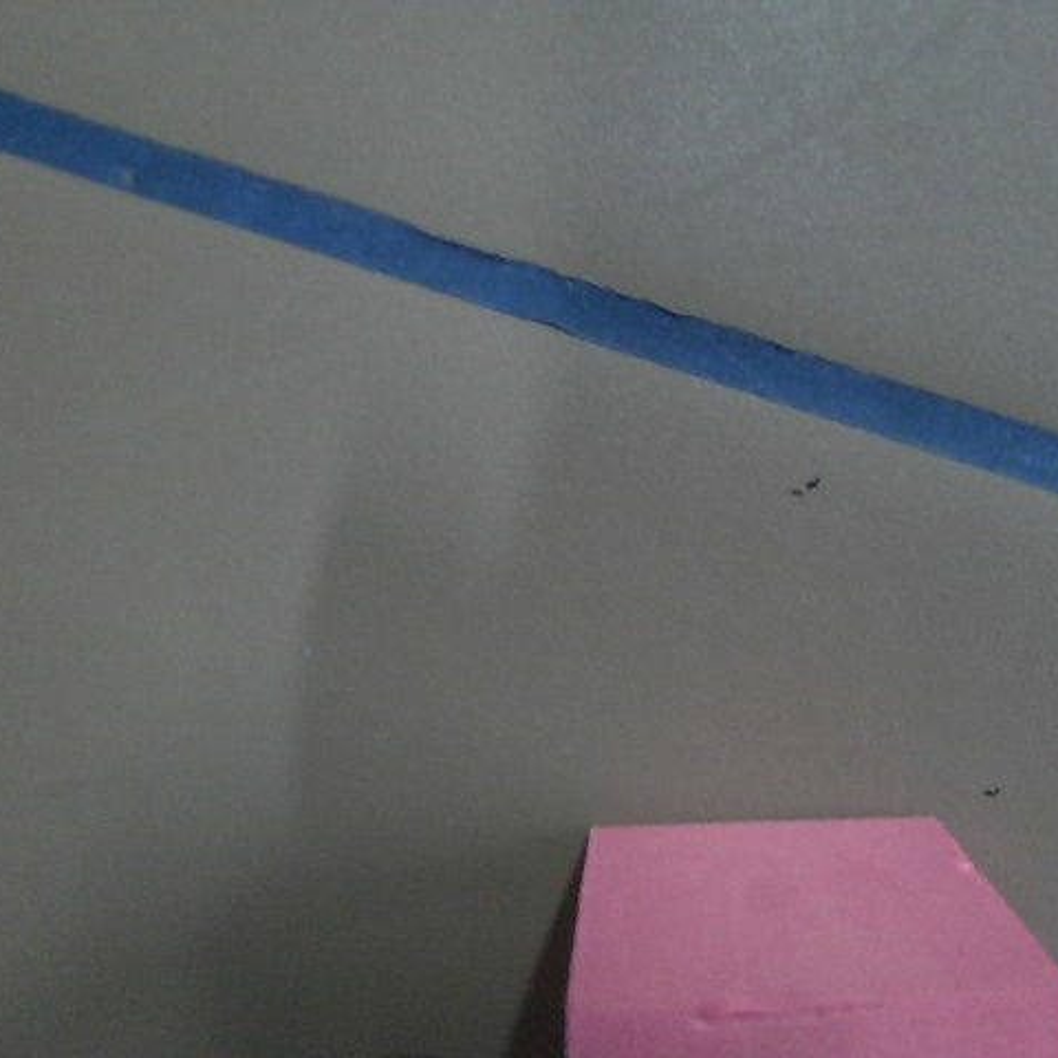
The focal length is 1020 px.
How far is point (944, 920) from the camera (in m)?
0.14
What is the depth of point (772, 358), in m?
0.18
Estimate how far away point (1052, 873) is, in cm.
18.5
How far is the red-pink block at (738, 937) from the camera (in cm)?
13.6
